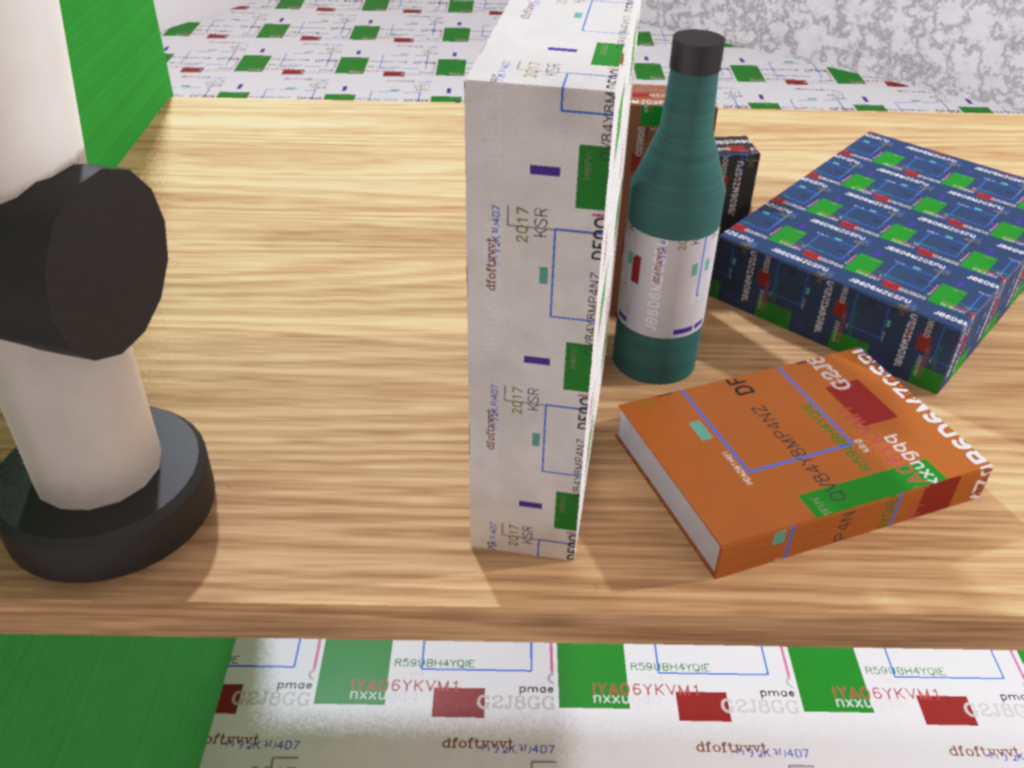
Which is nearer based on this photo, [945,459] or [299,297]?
[945,459]

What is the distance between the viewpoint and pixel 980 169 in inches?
32.00

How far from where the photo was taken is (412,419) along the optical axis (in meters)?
0.625

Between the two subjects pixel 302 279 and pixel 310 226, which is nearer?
pixel 302 279

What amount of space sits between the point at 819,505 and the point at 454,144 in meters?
0.584

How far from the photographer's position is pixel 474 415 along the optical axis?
475mm

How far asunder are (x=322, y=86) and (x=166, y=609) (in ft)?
9.019

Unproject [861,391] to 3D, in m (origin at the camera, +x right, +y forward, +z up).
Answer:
(0.229, 0.614, -0.005)

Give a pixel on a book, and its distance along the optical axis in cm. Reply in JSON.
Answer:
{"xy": [796, 459], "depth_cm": 56.2}

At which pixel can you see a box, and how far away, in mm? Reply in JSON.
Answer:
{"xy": [883, 256], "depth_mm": 694}

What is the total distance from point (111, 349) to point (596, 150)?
0.814 ft

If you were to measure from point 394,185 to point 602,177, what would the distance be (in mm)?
537

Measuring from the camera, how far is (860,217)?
74.1 cm

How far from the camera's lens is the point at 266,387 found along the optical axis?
2.127ft

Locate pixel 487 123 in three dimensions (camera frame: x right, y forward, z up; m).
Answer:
(-0.010, 0.378, 0.105)

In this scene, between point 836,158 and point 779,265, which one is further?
point 836,158

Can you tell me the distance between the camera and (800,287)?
2.256ft

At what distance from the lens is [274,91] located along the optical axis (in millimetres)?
2960

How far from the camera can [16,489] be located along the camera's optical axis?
1.702ft
